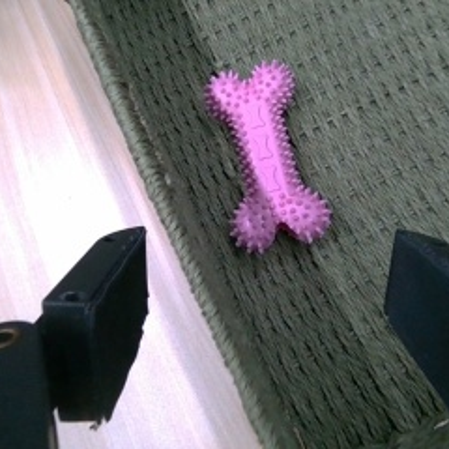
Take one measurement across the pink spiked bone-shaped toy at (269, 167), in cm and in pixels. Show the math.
True size ≈ 9.7 cm
Endpoints: (251, 76), (282, 226)
Apparent size = √((282 - 251)² + (226 - 76)²) = 153 px
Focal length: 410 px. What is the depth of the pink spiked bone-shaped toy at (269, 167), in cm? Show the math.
Distance = focal length × true size / apparent size = 410 × 9.7 / 153 = 26.0 cm
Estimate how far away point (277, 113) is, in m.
0.25
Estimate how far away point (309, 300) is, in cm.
24.7
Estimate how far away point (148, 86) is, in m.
0.29
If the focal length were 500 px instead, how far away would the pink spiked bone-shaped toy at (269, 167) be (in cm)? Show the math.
Distance = focal length × true size / apparent size = 500 × 9.7 / 153 = 31.7 cm
